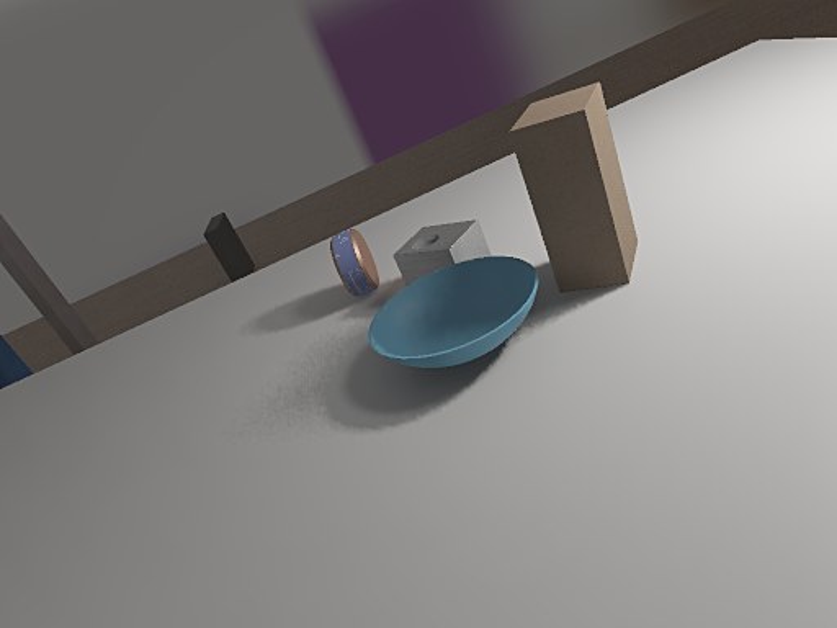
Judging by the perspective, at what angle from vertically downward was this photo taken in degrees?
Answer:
64°.
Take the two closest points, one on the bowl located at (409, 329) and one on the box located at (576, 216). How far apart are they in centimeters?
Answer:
2 centimetres.
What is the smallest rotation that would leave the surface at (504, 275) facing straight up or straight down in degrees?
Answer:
52°.
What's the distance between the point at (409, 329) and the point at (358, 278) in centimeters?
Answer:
15 centimetres.
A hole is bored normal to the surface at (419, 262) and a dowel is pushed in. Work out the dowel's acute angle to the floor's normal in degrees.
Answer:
90°.
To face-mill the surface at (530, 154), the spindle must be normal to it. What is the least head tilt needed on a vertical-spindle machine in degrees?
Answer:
90°.
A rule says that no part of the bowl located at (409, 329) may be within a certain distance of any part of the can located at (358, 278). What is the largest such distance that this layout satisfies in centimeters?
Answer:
11 centimetres.
